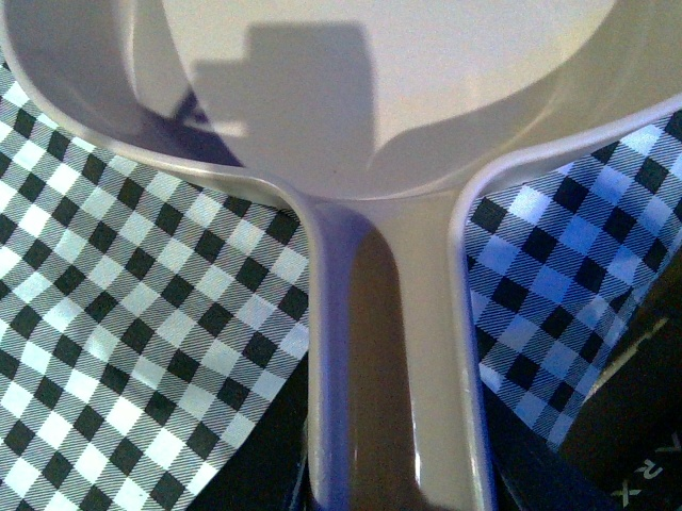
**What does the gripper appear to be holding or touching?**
a pale, glossy scoop-shaped object

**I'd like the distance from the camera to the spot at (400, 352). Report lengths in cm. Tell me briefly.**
It's about 8.2 cm away.

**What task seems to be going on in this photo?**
handling a scoop-like object

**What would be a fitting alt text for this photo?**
A glossy, pale scoop-shaped object seen close up above a black-and-white checkered cloth.

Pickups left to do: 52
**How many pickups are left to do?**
There are 52 pickups left to do.

